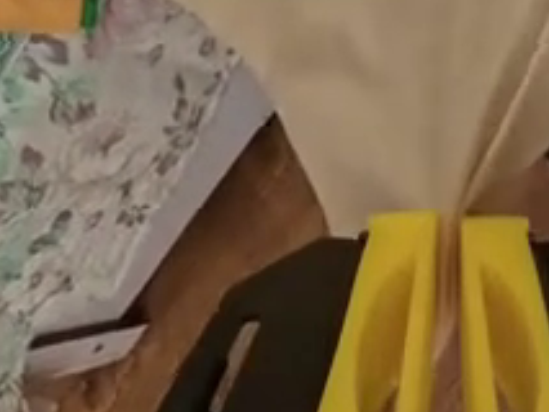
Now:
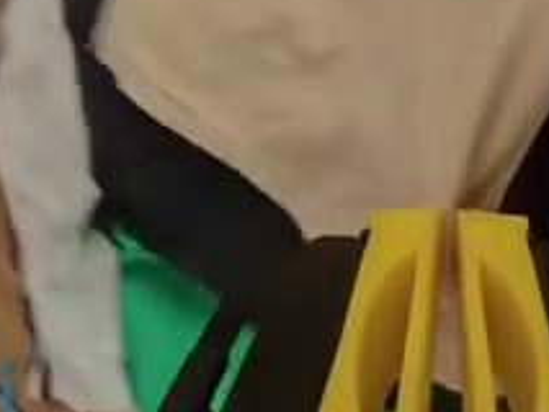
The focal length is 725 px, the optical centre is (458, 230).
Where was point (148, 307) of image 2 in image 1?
out of view
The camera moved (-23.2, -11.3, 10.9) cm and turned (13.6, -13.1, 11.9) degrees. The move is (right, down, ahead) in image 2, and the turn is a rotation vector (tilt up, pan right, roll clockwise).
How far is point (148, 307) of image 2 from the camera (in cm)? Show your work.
Match in image 1: out of view, so can't triangulate
Depth by eye ≈ 36.5 cm
